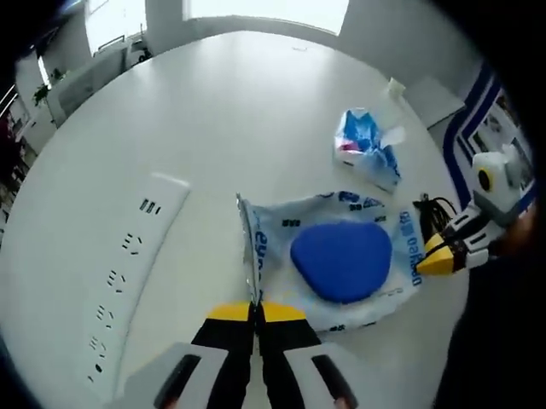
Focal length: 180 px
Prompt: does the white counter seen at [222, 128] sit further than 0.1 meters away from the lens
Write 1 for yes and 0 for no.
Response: 1

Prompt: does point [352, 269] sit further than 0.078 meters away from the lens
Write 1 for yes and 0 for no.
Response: 1

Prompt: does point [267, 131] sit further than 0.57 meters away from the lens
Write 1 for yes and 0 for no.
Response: 0

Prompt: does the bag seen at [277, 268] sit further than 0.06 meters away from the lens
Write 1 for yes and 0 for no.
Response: 1

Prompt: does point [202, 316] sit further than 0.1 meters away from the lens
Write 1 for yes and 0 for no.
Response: 1

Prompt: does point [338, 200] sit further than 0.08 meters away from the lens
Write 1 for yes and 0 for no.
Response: 1

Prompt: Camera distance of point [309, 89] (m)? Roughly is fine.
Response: 0.31 meters

